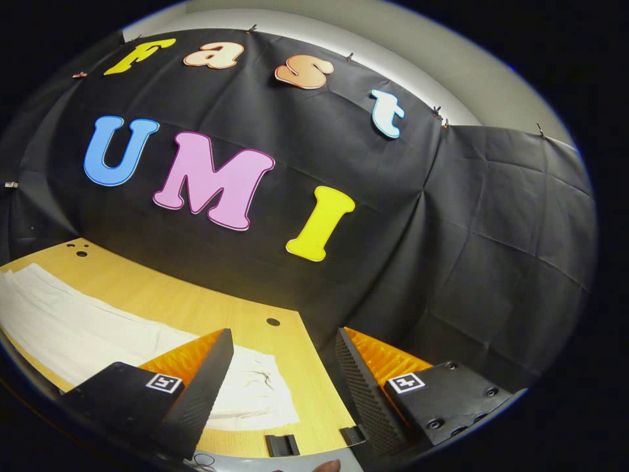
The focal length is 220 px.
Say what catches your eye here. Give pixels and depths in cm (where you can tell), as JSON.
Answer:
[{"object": "black cloth wall", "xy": [454, 262], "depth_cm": 81.1}, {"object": "trousers", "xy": [80, 328]}, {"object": "table", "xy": [179, 305], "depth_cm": 59.2}]

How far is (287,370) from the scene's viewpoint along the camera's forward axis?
49.6 cm

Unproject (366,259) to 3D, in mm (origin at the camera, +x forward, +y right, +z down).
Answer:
(982, 252, 128)

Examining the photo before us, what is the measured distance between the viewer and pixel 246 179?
0.706 meters

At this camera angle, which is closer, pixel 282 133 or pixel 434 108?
pixel 282 133

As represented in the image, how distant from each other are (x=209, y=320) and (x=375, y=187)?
89.9 cm

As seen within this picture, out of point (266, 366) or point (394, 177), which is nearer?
point (266, 366)

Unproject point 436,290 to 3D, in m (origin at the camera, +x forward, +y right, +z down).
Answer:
(0.836, 0.582, 0.276)

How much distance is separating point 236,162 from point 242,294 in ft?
2.031

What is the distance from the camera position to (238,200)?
71.8 cm

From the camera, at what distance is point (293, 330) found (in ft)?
2.498

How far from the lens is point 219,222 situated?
2.340 ft

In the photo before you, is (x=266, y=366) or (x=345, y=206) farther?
(x=345, y=206)

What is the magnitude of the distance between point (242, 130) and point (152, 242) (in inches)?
23.62

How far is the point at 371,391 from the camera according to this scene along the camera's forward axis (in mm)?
71

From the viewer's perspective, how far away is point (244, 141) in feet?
2.192

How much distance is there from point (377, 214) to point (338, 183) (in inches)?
9.73

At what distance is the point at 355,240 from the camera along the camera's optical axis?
0.931m
